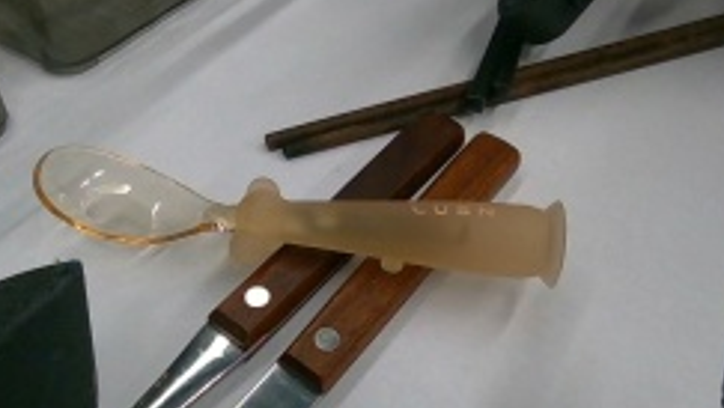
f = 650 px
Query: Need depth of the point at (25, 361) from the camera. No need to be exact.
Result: The depth at the point at (25, 361) is 68 mm.
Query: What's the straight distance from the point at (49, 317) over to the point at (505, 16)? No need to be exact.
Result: The vector from the point at (49, 317) to the point at (505, 16) has a length of 186 mm.
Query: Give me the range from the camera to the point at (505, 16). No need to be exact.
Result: The point at (505, 16) has a depth from the camera of 221 mm.
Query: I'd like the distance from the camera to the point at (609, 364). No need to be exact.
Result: The estimated depth of the point at (609, 364) from the camera is 158 mm.
